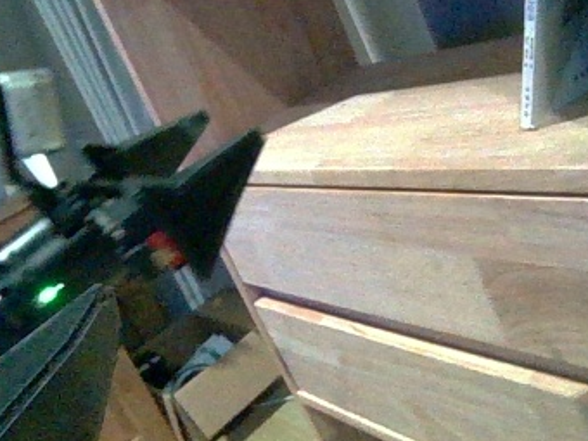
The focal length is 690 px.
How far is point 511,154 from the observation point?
426mm

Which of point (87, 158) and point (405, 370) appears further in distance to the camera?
point (405, 370)

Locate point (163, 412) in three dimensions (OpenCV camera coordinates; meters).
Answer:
(-0.310, 0.456, 1.716)

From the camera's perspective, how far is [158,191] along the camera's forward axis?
32.3 cm

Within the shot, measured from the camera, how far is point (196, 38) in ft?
2.469

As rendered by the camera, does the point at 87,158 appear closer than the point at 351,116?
Yes

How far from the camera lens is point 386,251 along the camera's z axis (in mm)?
561

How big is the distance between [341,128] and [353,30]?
0.365m

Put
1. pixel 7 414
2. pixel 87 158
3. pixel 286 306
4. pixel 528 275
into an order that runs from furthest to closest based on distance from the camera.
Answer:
pixel 286 306, pixel 528 275, pixel 87 158, pixel 7 414

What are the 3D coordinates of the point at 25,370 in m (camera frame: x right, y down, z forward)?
(-0.031, 0.017, 0.083)

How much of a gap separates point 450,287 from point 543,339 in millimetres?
79

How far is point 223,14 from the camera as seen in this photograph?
2.535ft

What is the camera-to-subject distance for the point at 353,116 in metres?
0.679

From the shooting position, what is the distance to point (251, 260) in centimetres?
76.6

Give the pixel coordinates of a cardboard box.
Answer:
[217, 383]

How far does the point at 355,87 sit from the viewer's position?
791 mm

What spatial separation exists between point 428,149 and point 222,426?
1335mm

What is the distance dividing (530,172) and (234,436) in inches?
56.34
